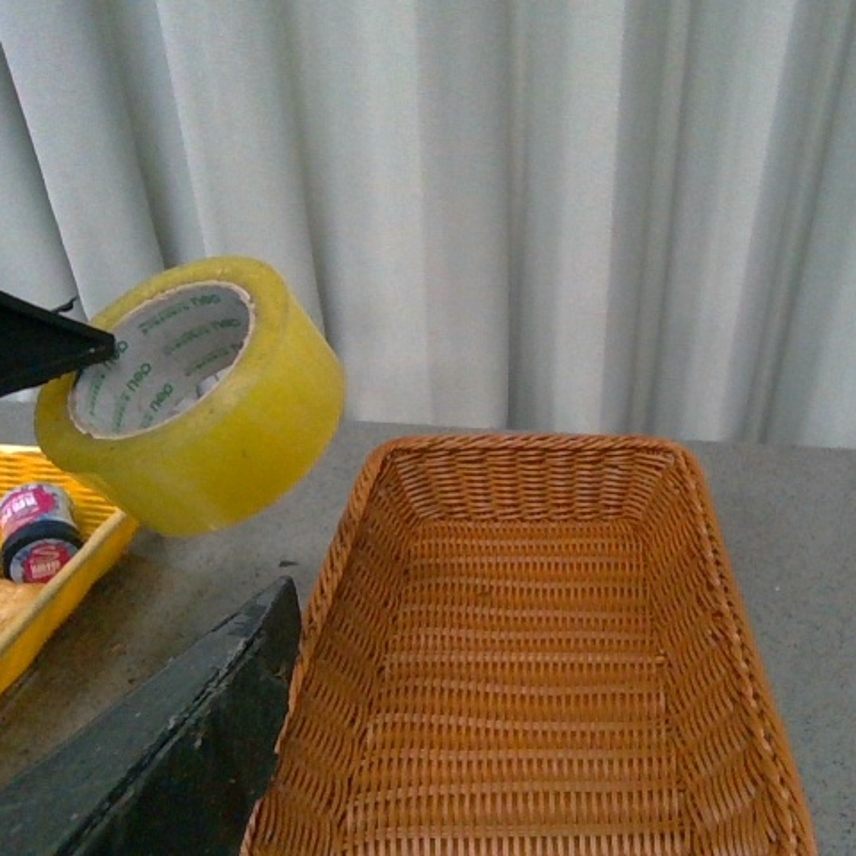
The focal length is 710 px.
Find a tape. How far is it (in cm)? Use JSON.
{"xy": [211, 411], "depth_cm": 24.4}
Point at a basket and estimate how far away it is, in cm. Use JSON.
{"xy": [528, 676], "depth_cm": 42.8}
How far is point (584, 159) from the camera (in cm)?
57.0
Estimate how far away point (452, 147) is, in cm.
56.4
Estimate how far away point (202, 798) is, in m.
0.074
